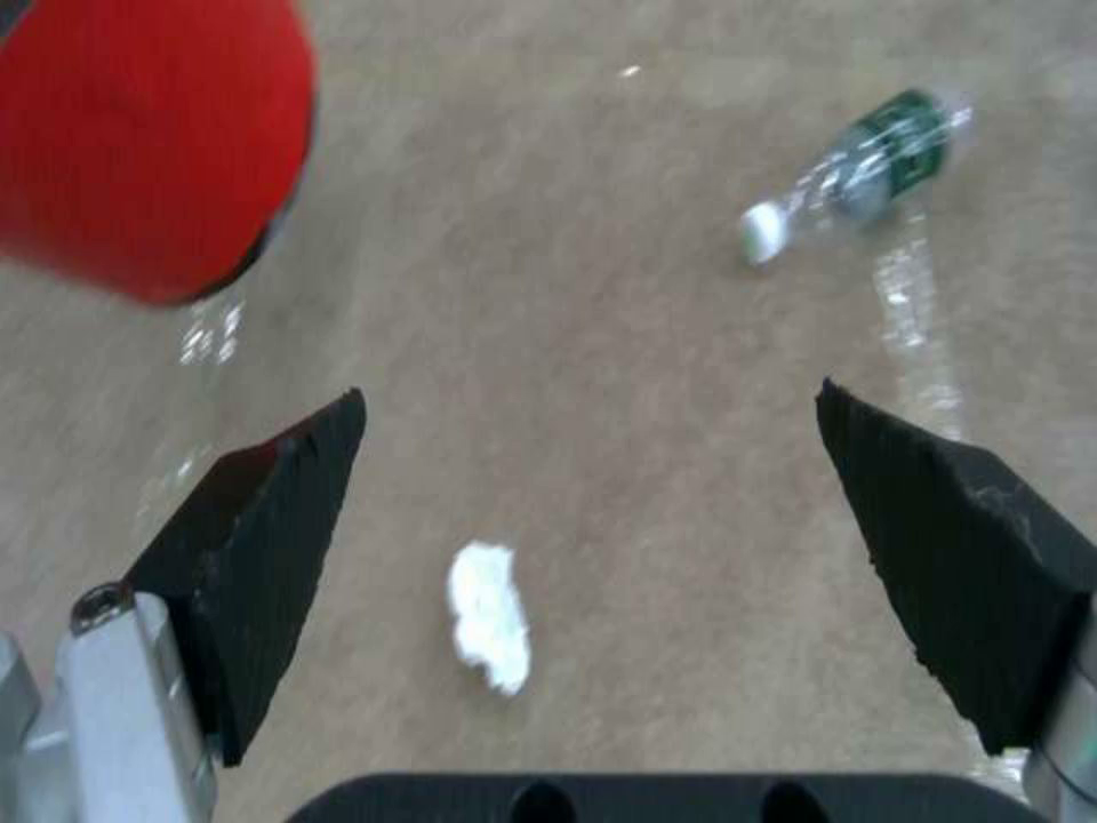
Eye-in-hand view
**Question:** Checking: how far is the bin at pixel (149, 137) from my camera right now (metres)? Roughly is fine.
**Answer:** 0.21

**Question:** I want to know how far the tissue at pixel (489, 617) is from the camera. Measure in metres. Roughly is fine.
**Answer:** 0.33

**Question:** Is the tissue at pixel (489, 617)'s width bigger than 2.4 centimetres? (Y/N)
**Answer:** Y.

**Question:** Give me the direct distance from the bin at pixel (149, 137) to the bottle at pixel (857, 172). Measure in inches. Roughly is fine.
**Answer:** 17

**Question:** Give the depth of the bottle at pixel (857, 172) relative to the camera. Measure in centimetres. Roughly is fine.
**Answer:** 40

